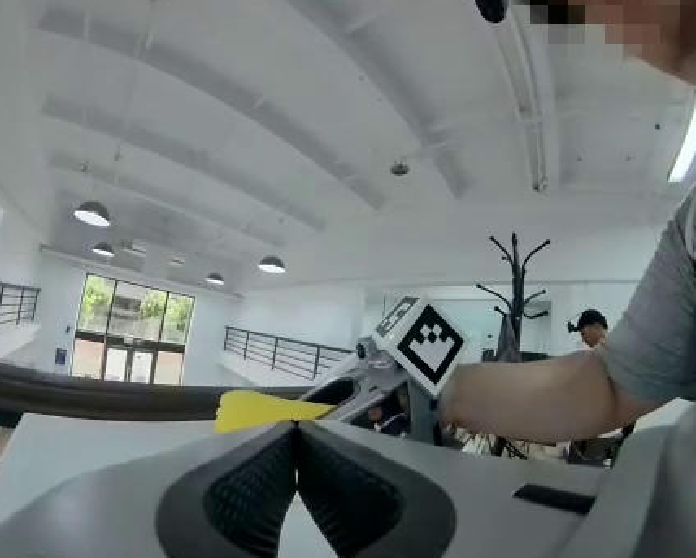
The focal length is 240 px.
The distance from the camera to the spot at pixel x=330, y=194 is 4.52 meters.
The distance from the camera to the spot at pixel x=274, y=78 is 2.26 meters.
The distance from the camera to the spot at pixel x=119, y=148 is 2.56 meters.
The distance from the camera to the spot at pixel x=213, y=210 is 4.82 meters.
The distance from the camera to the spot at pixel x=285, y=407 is 0.20 meters.
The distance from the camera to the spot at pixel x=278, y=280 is 6.02 meters.
